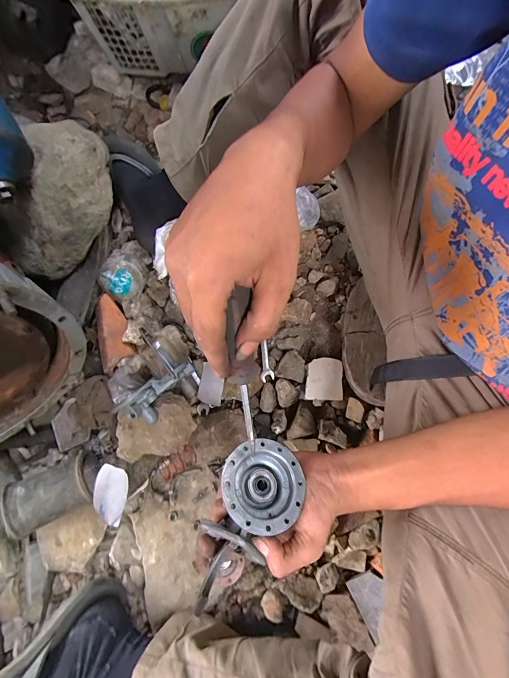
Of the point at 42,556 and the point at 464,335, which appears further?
the point at 42,556

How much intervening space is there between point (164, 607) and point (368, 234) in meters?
0.597

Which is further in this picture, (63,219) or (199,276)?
(63,219)

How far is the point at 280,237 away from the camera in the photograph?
19.8 centimetres

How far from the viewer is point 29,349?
413 mm

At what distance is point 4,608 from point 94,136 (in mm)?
698

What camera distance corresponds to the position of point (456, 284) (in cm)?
31.1

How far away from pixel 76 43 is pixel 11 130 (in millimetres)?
402

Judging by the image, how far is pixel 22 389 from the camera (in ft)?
1.516

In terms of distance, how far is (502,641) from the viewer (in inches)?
9.63

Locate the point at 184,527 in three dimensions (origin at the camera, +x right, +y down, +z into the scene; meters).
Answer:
(-0.105, 0.286, 0.513)

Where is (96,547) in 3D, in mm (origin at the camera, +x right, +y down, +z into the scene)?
(-240, 319, 523)

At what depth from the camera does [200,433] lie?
1.827 ft

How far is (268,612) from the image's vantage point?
475mm

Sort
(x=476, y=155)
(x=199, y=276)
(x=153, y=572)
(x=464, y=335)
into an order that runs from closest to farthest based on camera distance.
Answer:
1. (x=199, y=276)
2. (x=476, y=155)
3. (x=464, y=335)
4. (x=153, y=572)

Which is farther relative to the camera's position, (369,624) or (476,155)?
(369,624)

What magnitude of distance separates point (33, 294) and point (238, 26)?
0.384 metres

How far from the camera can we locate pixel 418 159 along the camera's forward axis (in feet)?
1.177

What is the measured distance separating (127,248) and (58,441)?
13.71 inches

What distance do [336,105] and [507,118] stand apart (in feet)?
0.464

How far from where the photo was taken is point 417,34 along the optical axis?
0.769 feet

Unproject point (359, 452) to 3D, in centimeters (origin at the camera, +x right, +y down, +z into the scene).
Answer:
(10.5, 11.3, 32.7)

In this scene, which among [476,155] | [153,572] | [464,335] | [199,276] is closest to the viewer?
[199,276]
